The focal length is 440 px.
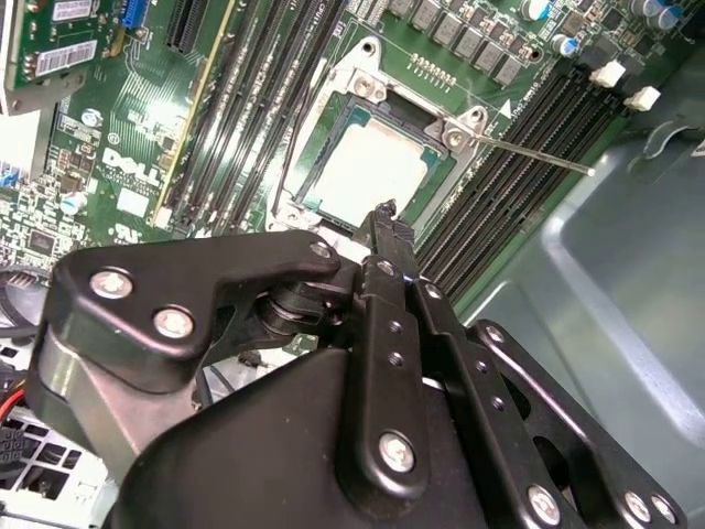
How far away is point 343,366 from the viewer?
85 millimetres

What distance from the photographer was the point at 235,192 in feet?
0.682

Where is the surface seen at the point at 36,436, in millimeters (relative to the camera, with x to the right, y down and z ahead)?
(-173, 97, 238)

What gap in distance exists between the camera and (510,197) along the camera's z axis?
21.0 cm

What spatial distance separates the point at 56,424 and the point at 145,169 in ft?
0.503

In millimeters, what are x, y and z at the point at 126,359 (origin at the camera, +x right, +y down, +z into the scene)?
(-34, 15, 66)

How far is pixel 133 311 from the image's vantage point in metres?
0.068

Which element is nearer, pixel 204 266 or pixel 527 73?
pixel 204 266

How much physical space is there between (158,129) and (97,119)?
25 millimetres

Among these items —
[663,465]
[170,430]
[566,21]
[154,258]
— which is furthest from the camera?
[566,21]

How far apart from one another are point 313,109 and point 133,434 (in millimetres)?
157

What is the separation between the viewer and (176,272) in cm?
8.1

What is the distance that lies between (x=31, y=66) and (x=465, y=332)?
0.143 m

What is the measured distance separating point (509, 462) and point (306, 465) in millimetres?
34

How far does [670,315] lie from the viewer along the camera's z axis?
0.490 feet

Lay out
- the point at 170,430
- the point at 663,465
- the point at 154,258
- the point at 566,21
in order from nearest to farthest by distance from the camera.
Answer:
the point at 170,430 < the point at 154,258 < the point at 663,465 < the point at 566,21

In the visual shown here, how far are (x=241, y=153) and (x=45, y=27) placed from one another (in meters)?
0.088

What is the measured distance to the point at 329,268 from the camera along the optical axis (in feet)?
0.372

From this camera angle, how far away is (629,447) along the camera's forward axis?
141 mm

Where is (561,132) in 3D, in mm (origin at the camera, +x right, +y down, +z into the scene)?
(95, -58, 195)

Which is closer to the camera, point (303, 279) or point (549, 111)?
point (303, 279)

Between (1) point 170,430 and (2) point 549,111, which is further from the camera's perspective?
(2) point 549,111

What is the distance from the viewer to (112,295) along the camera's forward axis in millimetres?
68
